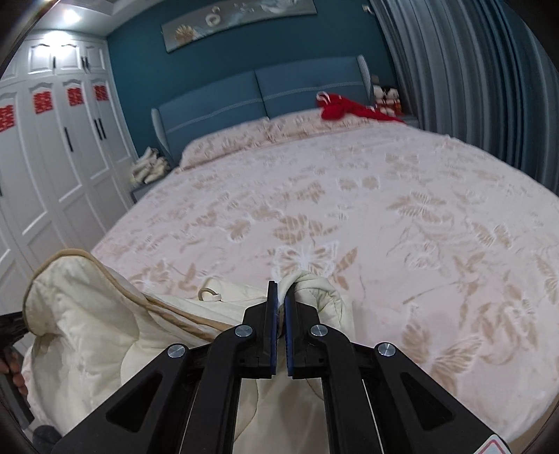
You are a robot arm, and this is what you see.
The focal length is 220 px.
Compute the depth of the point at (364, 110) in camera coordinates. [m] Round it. Around 1.28 meters
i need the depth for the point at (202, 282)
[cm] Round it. Around 36 centimeters
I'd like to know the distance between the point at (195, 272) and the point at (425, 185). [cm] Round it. Around 56 centimeters
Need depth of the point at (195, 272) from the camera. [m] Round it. Around 0.39 meters
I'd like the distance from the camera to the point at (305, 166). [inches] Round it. Around 29 inches
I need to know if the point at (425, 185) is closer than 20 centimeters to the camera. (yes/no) No
